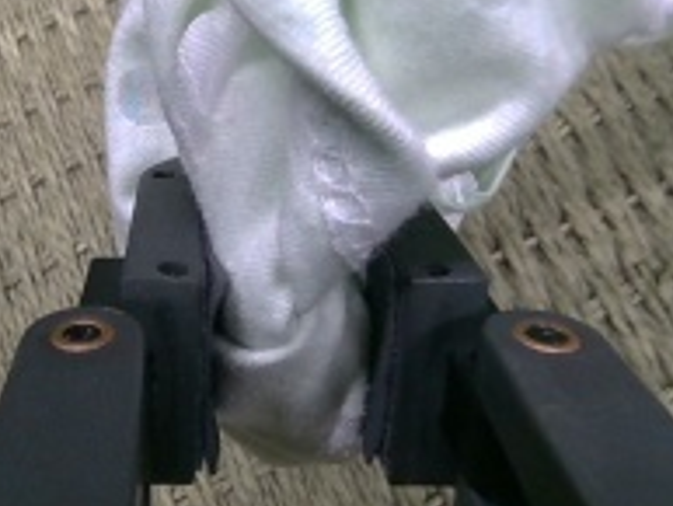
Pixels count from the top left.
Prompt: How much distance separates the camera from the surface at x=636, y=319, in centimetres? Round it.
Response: 20 cm

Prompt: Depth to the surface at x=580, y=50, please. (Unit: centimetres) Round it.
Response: 8 cm

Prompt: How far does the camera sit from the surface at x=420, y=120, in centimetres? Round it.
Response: 8 cm

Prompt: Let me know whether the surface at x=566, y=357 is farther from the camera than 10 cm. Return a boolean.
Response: False

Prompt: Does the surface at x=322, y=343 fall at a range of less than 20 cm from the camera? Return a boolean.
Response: True

